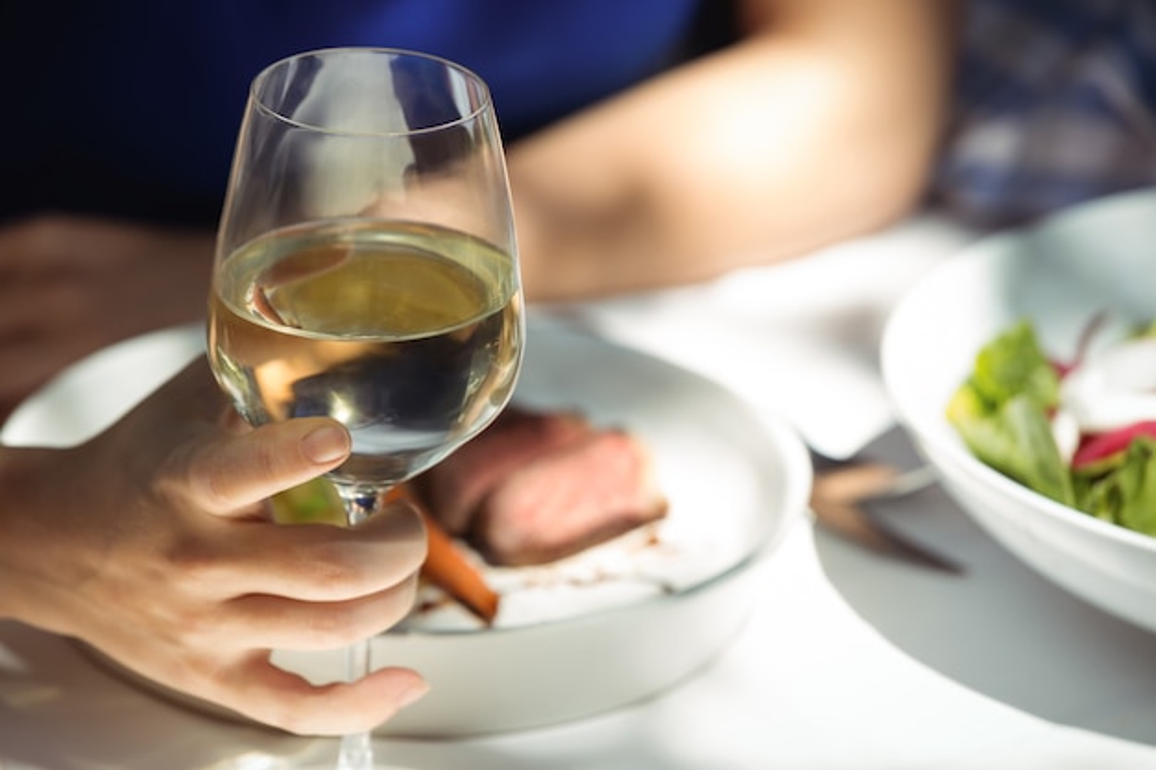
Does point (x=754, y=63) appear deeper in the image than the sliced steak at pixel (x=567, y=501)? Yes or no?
Yes.

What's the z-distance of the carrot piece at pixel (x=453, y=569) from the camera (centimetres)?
76.4

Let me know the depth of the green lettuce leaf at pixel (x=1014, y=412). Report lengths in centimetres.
80.6

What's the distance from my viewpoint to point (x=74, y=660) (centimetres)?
75.0

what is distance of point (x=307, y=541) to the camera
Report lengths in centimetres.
66.5

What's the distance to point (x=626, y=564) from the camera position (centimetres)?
78.6

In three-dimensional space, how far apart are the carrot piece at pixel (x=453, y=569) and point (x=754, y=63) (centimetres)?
40.5

